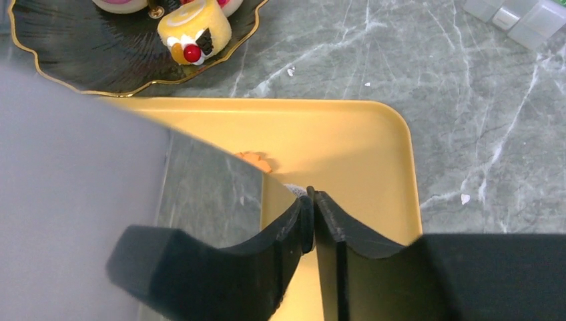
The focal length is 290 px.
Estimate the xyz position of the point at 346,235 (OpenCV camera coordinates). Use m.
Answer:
(0.017, 0.022, 0.083)

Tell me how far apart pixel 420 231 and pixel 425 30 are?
21.2 cm

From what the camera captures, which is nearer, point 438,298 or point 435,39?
point 438,298

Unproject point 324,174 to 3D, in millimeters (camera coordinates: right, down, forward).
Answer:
(31, 13, 248)

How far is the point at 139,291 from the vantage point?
0.040 meters

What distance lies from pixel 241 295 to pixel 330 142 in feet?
0.669

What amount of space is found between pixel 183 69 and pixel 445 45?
262 mm

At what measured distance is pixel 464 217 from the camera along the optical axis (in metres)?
0.238

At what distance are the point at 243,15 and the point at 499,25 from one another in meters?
0.262

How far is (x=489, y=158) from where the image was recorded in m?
0.255

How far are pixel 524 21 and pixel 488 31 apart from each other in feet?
0.096

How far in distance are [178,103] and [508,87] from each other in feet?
1.041

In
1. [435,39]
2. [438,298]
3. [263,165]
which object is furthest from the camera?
[435,39]

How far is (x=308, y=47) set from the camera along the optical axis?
29.8cm

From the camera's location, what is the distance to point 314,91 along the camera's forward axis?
0.922 feet

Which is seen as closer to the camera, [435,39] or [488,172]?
[488,172]

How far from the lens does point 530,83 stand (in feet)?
0.922

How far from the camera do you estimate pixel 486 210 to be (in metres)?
0.240

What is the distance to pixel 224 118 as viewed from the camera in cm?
26.7

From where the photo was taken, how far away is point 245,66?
0.292 meters

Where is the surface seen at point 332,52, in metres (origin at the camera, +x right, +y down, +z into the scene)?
(0.045, -0.109, 0.296)

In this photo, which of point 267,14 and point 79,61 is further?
point 267,14

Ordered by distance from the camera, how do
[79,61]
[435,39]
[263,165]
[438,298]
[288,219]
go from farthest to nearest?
[435,39], [79,61], [263,165], [288,219], [438,298]
